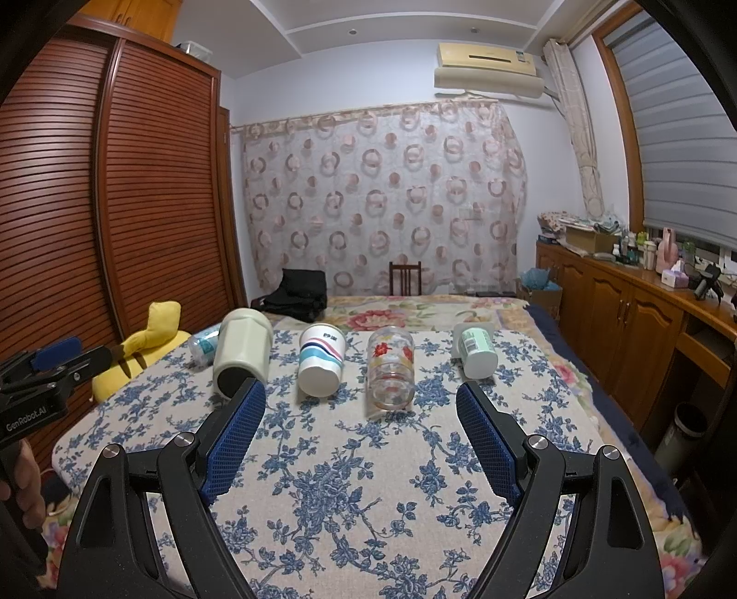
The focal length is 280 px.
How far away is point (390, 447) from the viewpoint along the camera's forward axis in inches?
9.99

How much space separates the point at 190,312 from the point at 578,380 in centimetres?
148.5

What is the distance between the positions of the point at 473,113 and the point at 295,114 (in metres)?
1.409

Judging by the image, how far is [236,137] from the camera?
1987 millimetres

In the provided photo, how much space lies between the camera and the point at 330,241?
2.173m

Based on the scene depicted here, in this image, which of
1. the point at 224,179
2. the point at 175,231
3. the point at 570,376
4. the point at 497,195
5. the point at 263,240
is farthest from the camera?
the point at 263,240

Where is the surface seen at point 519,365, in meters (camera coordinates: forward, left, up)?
(0.360, -0.231, -0.086)

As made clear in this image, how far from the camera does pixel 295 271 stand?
1.480 m

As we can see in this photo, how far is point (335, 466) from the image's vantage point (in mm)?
235

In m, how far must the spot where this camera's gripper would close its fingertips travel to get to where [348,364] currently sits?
0.288

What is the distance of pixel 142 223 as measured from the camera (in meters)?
0.785

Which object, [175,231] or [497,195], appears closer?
[175,231]

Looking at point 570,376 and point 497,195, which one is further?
point 497,195

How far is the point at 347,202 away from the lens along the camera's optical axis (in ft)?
6.761

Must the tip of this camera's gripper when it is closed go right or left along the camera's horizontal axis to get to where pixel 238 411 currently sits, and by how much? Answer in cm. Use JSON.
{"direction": "left", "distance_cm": 4.4}

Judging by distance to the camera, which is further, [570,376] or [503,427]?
[570,376]

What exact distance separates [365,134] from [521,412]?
214.1 cm

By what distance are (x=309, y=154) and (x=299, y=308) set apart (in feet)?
4.518

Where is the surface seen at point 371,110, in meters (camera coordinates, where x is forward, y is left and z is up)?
(1.795, -0.081, 1.485)

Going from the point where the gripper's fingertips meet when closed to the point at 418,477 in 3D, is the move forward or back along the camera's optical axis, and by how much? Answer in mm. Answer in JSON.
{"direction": "forward", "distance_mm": 84}

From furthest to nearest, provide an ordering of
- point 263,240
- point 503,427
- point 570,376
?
point 263,240, point 570,376, point 503,427

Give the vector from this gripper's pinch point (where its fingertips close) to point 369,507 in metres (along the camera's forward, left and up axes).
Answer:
(0.058, -0.006, -0.127)

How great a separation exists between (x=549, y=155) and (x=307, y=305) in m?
2.125

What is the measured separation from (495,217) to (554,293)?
2.369ft

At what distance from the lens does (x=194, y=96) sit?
2.966 feet

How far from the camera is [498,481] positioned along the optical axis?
0.066 meters

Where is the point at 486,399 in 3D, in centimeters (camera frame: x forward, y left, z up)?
(9.3, -4.6, -3.4)
